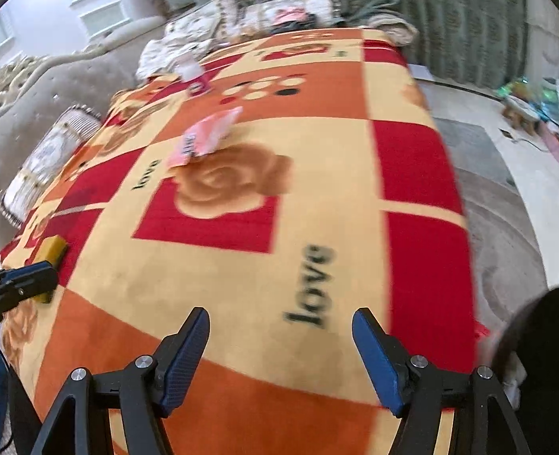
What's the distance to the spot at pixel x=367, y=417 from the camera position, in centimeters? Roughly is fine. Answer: 9 cm
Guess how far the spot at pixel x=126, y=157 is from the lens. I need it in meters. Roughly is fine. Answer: 0.36 m
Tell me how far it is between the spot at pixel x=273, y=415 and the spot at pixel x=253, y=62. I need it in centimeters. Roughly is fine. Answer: 66 cm
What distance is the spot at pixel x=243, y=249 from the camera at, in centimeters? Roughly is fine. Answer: 18 cm
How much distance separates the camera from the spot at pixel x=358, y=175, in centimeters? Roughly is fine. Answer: 20 cm
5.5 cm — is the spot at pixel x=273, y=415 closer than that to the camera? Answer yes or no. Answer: no
